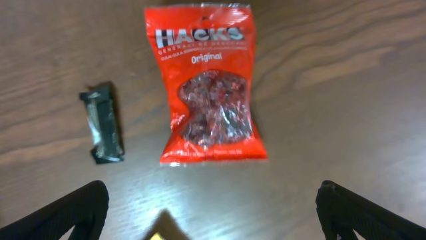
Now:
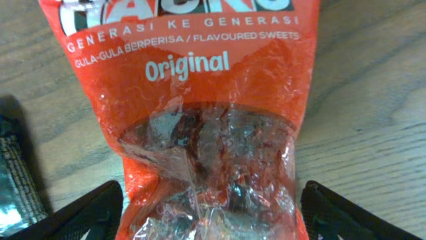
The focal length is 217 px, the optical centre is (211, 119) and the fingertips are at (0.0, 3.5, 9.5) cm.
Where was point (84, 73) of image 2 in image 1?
[165, 62]
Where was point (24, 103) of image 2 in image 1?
[117, 84]
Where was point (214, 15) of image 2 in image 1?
[215, 41]
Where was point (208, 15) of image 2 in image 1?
[212, 41]
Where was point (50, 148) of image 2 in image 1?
[128, 109]
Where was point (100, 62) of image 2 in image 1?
[172, 57]
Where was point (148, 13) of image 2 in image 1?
[191, 40]
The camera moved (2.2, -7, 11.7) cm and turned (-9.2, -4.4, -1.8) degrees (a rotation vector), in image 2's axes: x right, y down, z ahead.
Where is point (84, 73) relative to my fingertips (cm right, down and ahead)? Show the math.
Same point in image 1: (165, 62)
Lens distortion: small
With the camera's turn undone = (165, 62) rotated by (9.2, 4.4, 1.8) degrees = (182, 23)
Parallax in x = 182 − 84 = 98 px
Pixels from centre = 182 − 211 = -29 px
Depth = (focal length × move right − pixels from centre × move ahead) ÷ parallax = (217 × 2.2 − (-29) × 11.7) ÷ 98 = (477.4 − (-339.3)) ÷ 98 = 816.7 ÷ 98 = 8.3 cm
Right of the camera = (x − centre x) × depth ÷ focal length = (84 − 211) × 8.3 ÷ 217 = -4.9 cm
Down from the camera = (y − centre y) × depth ÷ focal length = (73 − 119) × 8.3 ÷ 217 = -1.8 cm
From the fingertips = (right, down, depth) − fingertips = (-4.9, -1.8, 8.3) − (0.0, 3.5, 9.5) = (-4.9, -5.3, -1.2) cm
Between the fingers? no
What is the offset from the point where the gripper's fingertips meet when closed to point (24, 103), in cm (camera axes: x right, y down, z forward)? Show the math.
Same point in image 1: (117, 84)
Lens distortion: small
With the camera's turn undone = (117, 84) rotated by (9.2, 4.4, 1.8) degrees = (135, 46)
Parallax in x = 135 − 24 = 111 px
Pixels from centre = 135 − 211 = -76 px
Depth = (focal length × move right − pixels from centre × move ahead) ÷ parallax = (217 × 2.2 − (-76) × 11.7) ÷ 111 = (477.4 − (-889.2)) ÷ 111 = 1366.6 ÷ 111 = 12.3 cm
Right of the camera = (x − centre x) × depth ÷ focal length = (24 − 211) × 12.3 ÷ 217 = -10.6 cm
Down from the camera = (y − centre y) × depth ÷ focal length = (103 − 119) × 12.3 ÷ 217 = -0.9 cm
From the fingertips = (right, down, depth) − fingertips = (-10.6, -0.9, 12.3) − (0.0, 3.5, 9.5) = (-10.6, -4.4, 2.8) cm
Between the fingers? no
